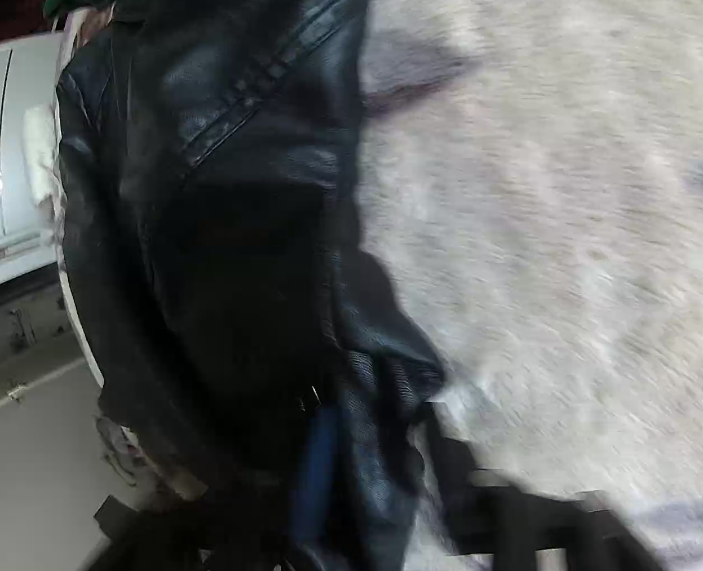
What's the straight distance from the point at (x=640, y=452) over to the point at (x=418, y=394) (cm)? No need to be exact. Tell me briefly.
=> Around 8 cm.
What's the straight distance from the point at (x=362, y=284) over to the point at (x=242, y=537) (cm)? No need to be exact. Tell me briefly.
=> Around 8 cm.
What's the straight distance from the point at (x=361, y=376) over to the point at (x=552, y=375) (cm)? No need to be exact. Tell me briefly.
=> Around 6 cm.
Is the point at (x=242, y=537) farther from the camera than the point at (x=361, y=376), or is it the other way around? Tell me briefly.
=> the point at (x=361, y=376)
